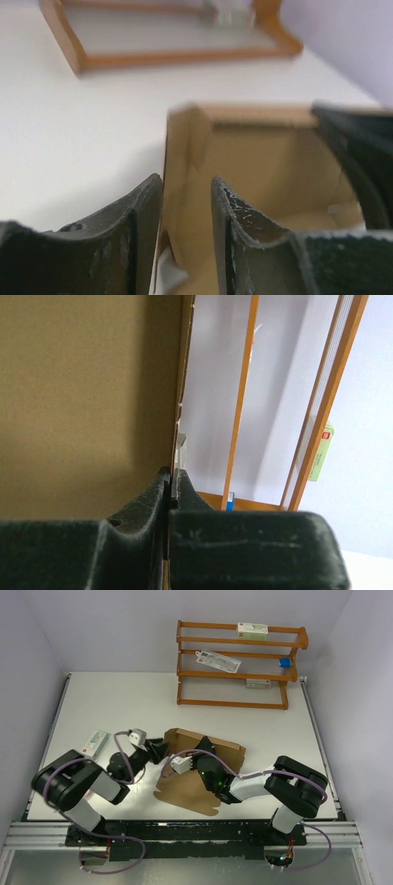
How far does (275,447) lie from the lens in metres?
0.62

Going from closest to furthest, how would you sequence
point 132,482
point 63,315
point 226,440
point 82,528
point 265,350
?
point 82,528, point 63,315, point 132,482, point 265,350, point 226,440

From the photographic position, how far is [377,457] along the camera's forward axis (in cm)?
58.1

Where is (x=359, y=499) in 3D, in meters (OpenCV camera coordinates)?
(0.385, 0.135, 0.642)

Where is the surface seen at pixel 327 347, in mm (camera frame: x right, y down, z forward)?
(219, -159, 454)

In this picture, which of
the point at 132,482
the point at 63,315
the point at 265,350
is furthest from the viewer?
the point at 265,350

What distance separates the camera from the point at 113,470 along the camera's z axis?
192 millimetres

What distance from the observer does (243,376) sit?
0.39 meters

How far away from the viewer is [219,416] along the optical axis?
1.912 ft

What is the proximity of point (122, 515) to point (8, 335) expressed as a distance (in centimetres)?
15.4

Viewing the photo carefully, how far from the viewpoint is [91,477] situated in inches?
7.65

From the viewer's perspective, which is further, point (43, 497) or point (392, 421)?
point (392, 421)

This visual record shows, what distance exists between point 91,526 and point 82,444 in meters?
0.17

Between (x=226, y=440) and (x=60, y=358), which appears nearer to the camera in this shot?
(x=60, y=358)

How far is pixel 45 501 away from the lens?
7.91 inches

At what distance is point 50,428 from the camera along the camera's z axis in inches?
7.23

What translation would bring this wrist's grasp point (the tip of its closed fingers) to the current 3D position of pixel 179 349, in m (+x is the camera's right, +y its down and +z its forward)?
(0.002, -0.076, 0.017)

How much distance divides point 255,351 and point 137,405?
1.307 feet

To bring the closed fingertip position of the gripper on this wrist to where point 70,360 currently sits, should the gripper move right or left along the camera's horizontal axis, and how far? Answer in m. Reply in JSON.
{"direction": "left", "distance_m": 0.069}

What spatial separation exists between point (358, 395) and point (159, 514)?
1.819ft

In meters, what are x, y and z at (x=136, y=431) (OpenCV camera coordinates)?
(-0.042, -0.007, 0.184)

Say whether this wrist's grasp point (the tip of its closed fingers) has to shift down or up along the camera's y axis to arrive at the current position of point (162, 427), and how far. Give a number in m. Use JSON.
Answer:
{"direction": "up", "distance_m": 0.028}

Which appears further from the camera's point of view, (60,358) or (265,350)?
(265,350)

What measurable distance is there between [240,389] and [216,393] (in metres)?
0.17

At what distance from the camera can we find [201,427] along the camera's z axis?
1.962ft

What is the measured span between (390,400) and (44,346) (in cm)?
58.4

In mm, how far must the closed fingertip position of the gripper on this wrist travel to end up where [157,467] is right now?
43
